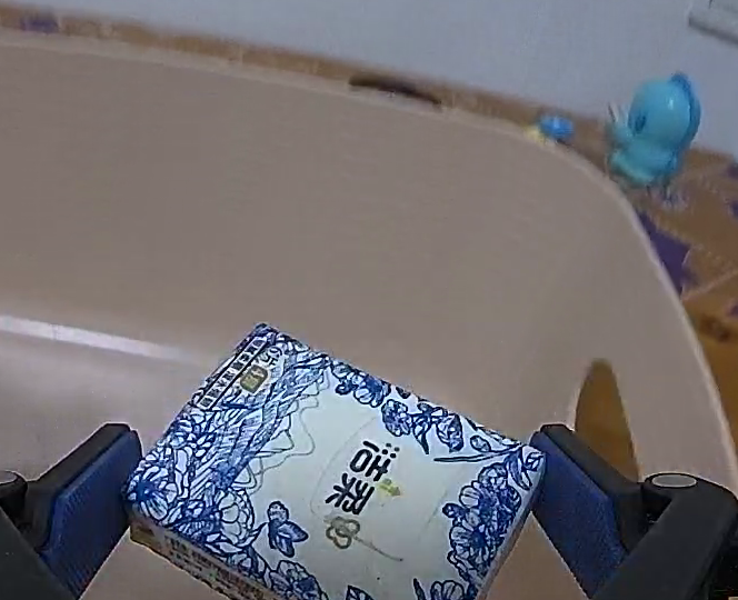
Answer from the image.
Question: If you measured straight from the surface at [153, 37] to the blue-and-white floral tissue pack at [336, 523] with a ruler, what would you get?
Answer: 48.0 cm or so.

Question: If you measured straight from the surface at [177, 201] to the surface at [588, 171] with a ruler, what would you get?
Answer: 13.4 cm or so.

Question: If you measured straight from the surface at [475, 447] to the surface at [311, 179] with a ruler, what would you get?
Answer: 15.4 cm or so.

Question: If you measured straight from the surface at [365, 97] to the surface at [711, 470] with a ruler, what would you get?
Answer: 15.0 cm or so.

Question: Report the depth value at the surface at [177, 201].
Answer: Close to 27.2 cm.

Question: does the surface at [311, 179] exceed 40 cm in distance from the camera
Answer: No

